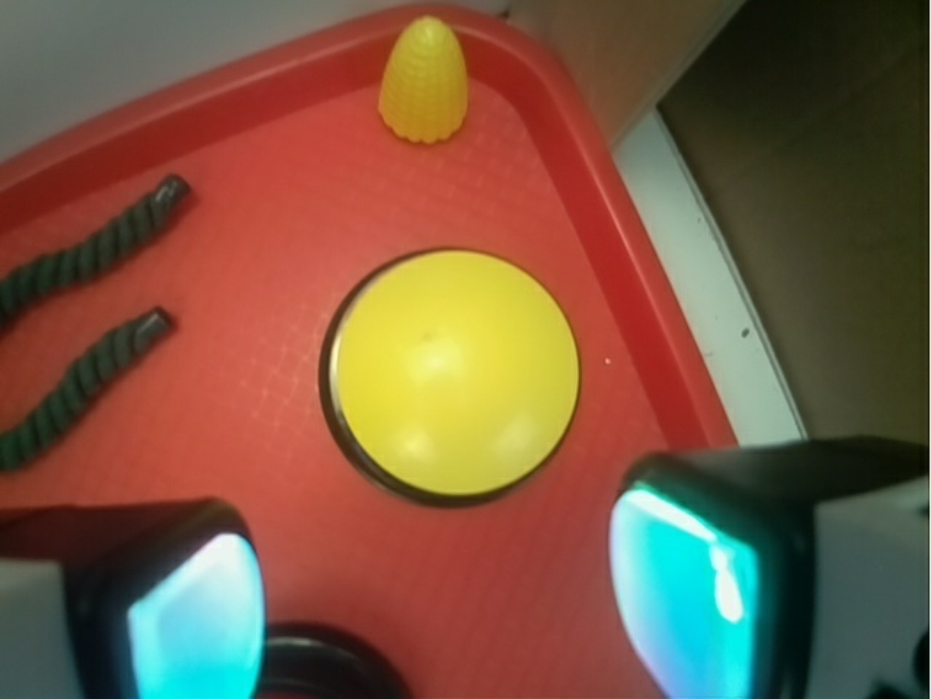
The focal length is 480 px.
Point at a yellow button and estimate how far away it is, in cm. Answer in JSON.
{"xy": [450, 373], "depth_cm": 13.2}
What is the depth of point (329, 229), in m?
0.173
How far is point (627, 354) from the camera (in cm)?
17.9
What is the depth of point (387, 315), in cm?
13.4
